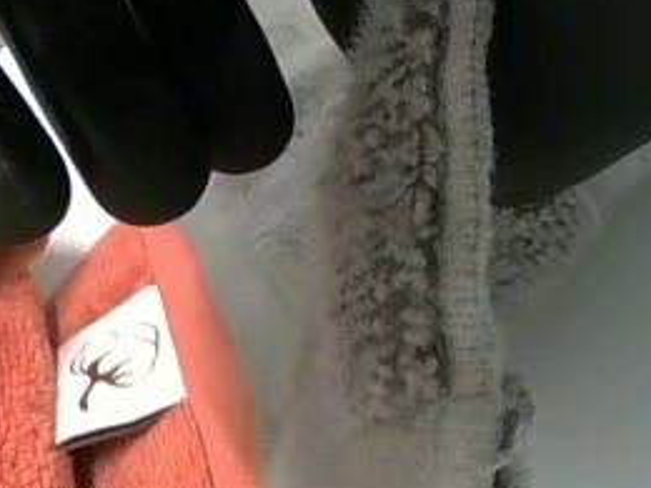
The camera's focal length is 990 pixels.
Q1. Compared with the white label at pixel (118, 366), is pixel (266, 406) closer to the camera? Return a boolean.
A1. True

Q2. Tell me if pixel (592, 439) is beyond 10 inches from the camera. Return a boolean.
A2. False

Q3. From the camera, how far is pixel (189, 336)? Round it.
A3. 0.24 meters.

